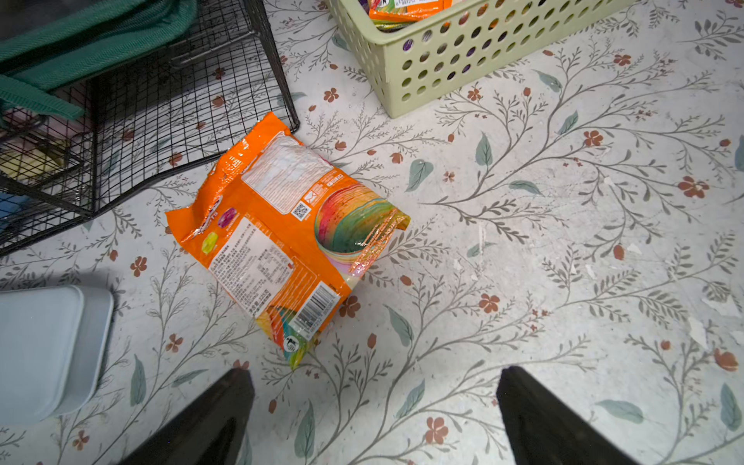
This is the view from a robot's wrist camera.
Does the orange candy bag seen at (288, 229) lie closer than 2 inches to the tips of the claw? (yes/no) no
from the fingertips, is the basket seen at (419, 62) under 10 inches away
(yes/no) yes
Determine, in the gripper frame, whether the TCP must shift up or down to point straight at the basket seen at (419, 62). up
